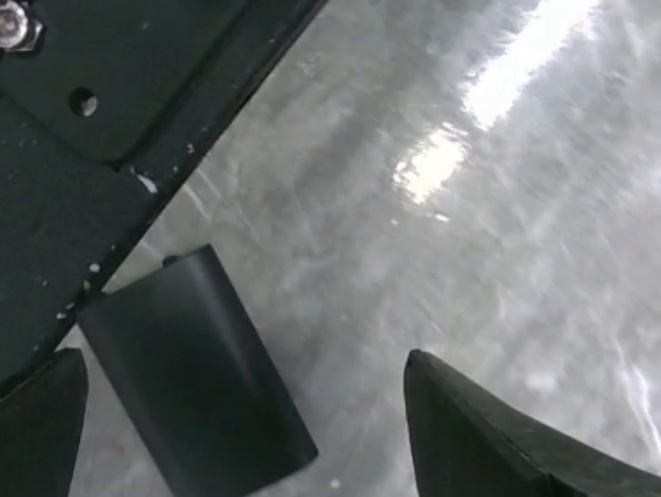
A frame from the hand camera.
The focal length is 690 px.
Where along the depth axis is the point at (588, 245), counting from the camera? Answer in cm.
17.7 cm
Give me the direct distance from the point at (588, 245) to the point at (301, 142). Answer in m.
0.076 m
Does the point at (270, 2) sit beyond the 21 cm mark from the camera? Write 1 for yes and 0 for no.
0
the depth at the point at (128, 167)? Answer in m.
0.162 m
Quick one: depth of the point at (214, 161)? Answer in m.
0.165 m
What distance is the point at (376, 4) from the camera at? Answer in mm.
161 mm
